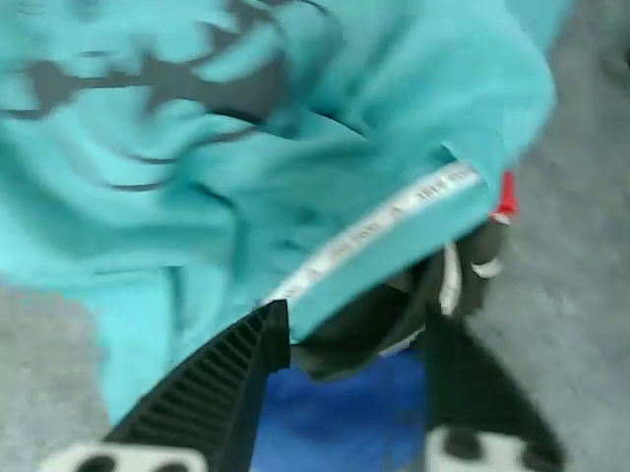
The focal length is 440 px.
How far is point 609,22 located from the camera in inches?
9.21

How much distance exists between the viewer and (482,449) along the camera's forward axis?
75mm

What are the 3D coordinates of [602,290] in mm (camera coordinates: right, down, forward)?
(148, 27, 228)

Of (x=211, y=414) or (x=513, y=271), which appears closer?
(x=211, y=414)

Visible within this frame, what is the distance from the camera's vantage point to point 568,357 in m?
0.231

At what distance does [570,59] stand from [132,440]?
26.5 cm

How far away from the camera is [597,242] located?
230 mm

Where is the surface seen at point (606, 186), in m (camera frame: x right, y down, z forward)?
(0.151, -0.026, 0.230)

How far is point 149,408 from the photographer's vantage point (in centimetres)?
8.7

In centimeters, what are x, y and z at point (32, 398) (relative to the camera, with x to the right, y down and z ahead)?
(-18.5, 10.6, 29.3)

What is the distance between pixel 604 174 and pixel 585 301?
0.218ft

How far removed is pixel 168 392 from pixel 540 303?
0.676 feet

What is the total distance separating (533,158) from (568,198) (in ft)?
0.089

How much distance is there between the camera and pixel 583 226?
9.11 inches

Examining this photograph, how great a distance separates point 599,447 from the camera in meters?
0.227

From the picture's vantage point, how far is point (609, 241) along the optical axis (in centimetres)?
22.9

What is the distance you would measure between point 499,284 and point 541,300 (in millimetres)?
22

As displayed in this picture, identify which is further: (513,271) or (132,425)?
(513,271)

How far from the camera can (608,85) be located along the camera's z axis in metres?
0.232

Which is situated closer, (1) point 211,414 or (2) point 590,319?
(1) point 211,414

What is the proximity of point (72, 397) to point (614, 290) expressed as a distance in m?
0.324
